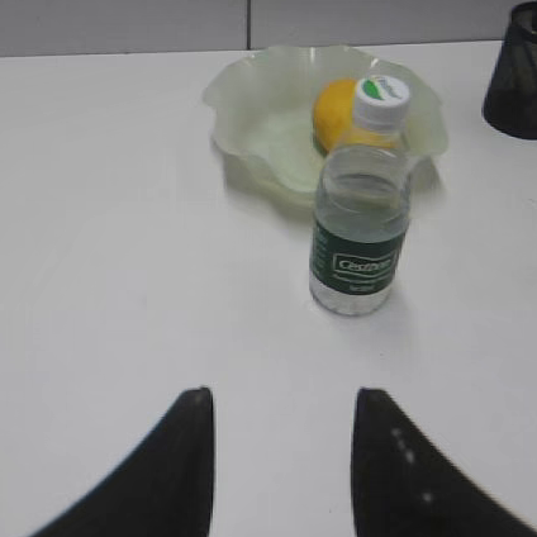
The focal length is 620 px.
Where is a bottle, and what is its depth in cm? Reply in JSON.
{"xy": [362, 191], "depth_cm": 37.1}
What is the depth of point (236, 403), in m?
0.397
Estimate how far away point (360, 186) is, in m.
0.370
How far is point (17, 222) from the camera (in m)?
0.500
